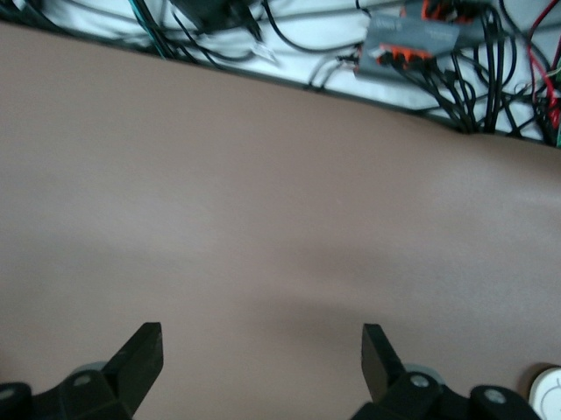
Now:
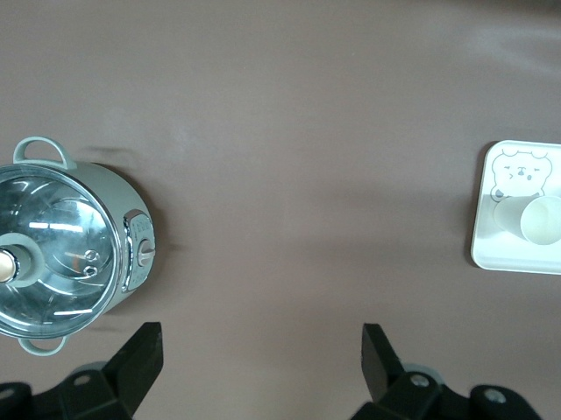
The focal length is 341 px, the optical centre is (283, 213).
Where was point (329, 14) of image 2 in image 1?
[312, 144]
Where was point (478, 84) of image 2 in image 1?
[519, 271]
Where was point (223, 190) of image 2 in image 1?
hidden
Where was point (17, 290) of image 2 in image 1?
out of view
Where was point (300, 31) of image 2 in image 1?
[268, 161]
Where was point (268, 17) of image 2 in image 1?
[226, 134]
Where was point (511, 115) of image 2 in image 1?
out of view
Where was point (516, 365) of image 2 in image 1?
out of view
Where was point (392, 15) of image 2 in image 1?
[401, 158]
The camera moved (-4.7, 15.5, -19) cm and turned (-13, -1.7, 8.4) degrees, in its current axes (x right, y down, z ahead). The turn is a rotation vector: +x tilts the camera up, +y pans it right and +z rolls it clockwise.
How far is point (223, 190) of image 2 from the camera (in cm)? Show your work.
Match in image 1: hidden, so can't triangulate
Depth by eye: about 57.5 cm
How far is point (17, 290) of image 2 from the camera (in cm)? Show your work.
Match in image 1: out of view, so can't triangulate
Depth by eye: about 49.6 cm
